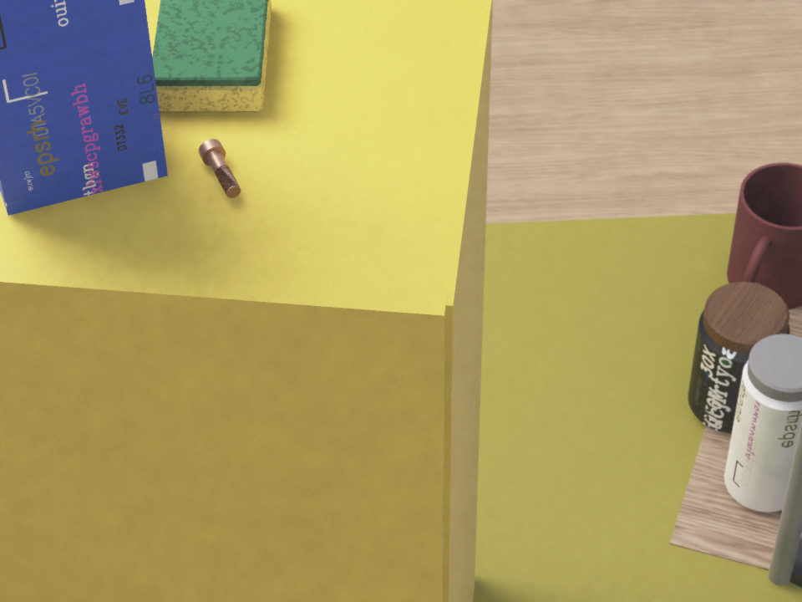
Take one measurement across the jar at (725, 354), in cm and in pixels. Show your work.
Actual size ≈ 12.2 cm
Opposite edges: (692, 411), (766, 286)
Size in the image = √((766 − 692)² + (411 − 286)²) = 145 px
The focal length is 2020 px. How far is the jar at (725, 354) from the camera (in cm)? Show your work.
Distance = focal length × actual size / size in the image = 2020 × 12.2 / 145 = 170.0 cm
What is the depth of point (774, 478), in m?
1.538
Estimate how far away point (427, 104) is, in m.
1.049
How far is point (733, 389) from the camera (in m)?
1.583
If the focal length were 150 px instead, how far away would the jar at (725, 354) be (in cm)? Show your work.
Distance = focal length × actual size / size in the image = 150 × 12.2 / 145 = 12.6 cm
